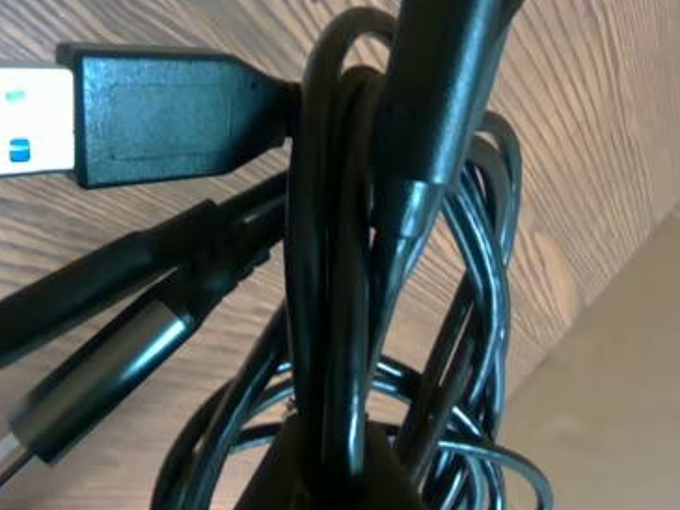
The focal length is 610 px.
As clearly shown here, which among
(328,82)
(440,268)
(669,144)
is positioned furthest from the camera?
(669,144)

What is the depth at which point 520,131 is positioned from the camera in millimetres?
415

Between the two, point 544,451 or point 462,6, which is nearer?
point 462,6

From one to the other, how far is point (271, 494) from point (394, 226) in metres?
0.038

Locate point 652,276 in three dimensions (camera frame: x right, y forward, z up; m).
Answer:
(0.366, 0.704, -0.025)

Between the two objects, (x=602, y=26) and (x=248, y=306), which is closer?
(x=248, y=306)

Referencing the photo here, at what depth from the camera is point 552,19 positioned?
365 millimetres

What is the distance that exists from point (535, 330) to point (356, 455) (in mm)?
625

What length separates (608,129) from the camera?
19.38 inches

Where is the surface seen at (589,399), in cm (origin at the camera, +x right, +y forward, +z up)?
(28.8, 70.1, -16.6)

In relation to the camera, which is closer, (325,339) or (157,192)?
(325,339)

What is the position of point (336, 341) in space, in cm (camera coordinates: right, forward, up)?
(0.0, 8.3, -1.2)

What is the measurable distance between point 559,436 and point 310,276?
701mm

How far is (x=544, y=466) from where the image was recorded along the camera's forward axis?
704 mm

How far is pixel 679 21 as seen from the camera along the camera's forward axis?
45.8 centimetres

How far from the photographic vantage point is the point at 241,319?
35.4 cm

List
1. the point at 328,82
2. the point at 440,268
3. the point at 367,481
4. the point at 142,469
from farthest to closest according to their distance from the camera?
the point at 440,268
the point at 142,469
the point at 328,82
the point at 367,481

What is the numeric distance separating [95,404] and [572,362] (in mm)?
708

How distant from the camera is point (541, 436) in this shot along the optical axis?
28.14 inches

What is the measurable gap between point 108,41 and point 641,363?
2.168 feet

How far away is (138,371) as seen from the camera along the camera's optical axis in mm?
99

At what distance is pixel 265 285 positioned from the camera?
34.9 cm

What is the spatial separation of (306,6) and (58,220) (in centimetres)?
13.7
